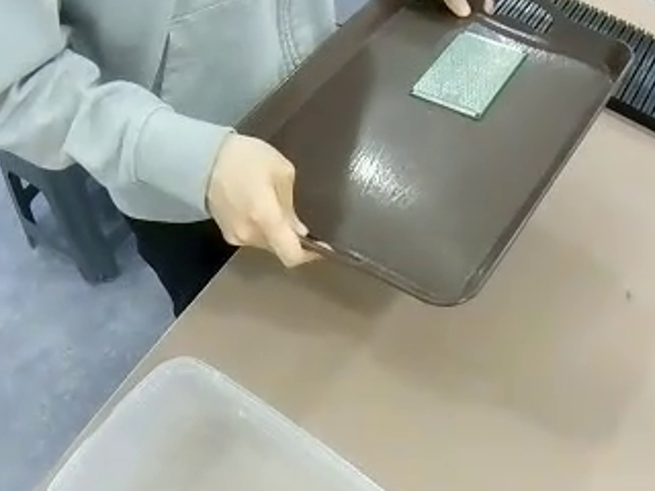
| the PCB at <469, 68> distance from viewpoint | 74.7cm. |
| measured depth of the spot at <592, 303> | 79.5cm. |
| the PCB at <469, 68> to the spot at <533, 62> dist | 6.9cm. |
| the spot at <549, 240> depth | 84.3cm. |
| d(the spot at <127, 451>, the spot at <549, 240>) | 52.6cm. |
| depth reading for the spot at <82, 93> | 62.9cm. |
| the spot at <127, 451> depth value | 65.3cm. |
